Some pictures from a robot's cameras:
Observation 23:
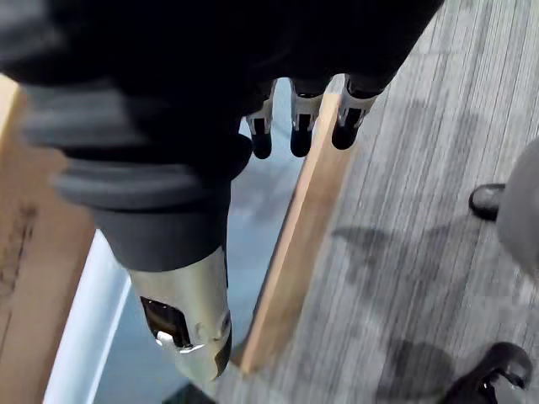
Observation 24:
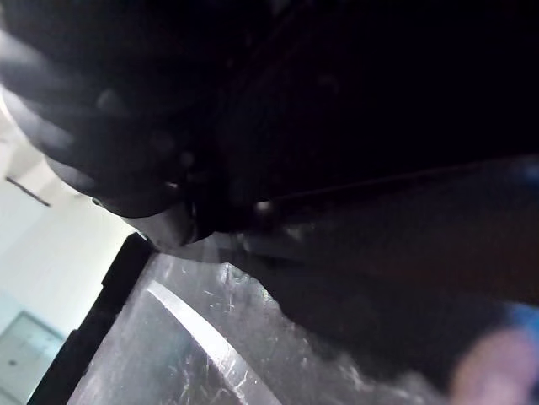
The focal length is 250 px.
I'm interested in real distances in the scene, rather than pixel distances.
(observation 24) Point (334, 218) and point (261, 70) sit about 4.0cm from each other.
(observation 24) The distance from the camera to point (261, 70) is 6.1cm.
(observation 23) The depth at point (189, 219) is 6.0cm.
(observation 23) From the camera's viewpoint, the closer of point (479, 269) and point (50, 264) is point (50, 264).
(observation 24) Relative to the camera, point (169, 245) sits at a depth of 8.0cm.
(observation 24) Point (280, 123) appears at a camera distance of 6.6cm.
